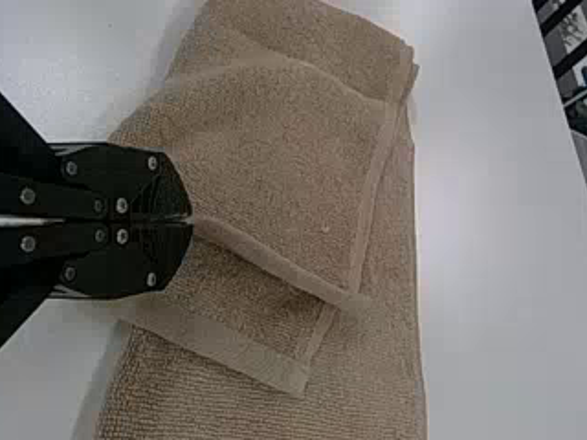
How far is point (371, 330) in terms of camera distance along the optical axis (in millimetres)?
229

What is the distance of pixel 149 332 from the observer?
0.20 meters

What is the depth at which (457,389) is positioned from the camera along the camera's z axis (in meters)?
0.25

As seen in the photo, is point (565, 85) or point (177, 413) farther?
point (565, 85)

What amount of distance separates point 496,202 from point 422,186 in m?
0.08

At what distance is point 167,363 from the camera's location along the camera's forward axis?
189mm

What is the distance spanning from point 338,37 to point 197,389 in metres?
0.28

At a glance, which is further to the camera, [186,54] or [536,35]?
[536,35]

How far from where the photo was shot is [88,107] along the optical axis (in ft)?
0.81

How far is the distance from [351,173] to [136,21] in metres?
0.19

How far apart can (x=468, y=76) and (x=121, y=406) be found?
429mm

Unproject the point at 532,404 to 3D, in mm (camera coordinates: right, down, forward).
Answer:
(167, 129, 264)

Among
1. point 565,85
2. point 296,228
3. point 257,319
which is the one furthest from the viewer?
point 565,85

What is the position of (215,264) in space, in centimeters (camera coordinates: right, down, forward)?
(-4.1, 2.4, 21.4)

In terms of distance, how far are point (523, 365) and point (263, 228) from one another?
0.704 feet

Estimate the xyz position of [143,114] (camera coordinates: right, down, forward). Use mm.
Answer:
(-86, -61, 237)

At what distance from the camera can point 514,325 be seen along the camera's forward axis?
289 millimetres

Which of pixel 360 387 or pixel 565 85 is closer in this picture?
pixel 360 387

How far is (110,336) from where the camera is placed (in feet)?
0.66

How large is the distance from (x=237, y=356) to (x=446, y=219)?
20.1cm

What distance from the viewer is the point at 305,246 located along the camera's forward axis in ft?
0.77

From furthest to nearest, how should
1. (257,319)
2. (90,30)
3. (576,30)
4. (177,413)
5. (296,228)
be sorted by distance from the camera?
1. (576,30)
2. (90,30)
3. (296,228)
4. (257,319)
5. (177,413)

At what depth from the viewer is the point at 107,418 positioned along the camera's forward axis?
176mm
